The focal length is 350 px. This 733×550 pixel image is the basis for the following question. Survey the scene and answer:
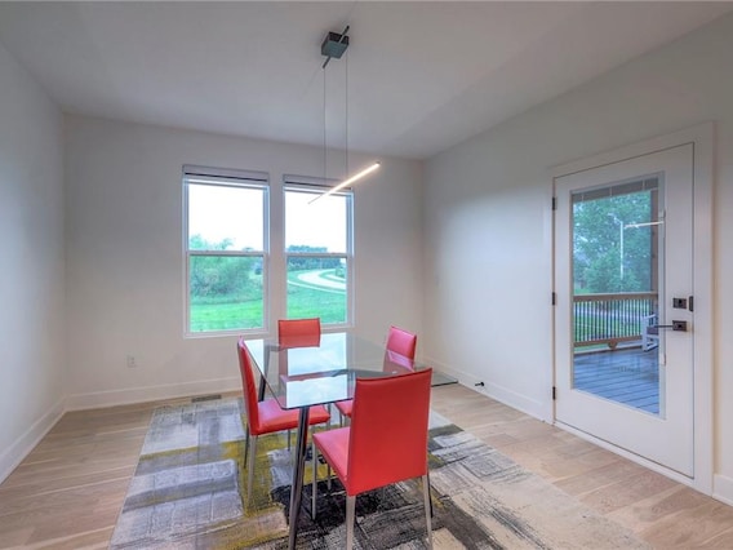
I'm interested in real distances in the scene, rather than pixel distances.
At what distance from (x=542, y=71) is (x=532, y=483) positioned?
9.28 ft

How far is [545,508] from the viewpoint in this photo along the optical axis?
2.00 meters

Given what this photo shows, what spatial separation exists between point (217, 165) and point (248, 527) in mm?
3308

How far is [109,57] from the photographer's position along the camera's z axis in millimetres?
2351

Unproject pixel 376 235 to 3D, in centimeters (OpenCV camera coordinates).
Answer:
(11, -51, 458)

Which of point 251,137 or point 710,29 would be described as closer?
point 710,29

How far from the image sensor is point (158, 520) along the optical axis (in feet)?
5.98

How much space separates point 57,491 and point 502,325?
12.1 feet

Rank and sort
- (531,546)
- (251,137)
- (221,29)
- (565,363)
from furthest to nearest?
(251,137), (565,363), (221,29), (531,546)

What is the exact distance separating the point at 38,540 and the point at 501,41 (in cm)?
381

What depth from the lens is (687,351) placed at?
2.29 meters

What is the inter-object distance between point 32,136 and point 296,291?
2.65m

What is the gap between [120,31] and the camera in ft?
6.92

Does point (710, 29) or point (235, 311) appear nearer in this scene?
point (710, 29)

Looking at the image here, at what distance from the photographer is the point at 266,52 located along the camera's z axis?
7.73 ft

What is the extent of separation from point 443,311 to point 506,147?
1996 mm

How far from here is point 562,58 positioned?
2506 mm

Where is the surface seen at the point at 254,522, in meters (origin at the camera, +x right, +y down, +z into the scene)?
(-0.59, 1.30, 1.83)

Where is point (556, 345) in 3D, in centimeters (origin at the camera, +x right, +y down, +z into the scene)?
(161, 60, 308)

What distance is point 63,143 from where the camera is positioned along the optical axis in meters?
3.15

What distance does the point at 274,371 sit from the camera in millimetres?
2144

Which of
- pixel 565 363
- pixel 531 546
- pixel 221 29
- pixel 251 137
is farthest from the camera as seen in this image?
pixel 251 137

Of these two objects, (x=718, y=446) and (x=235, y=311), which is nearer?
(x=718, y=446)
